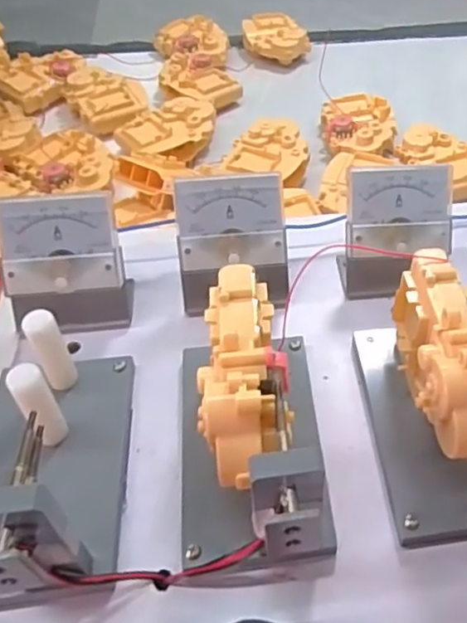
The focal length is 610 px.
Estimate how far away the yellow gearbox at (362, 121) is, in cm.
61.9
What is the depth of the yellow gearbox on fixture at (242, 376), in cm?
27.2
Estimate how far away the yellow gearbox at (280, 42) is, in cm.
75.9
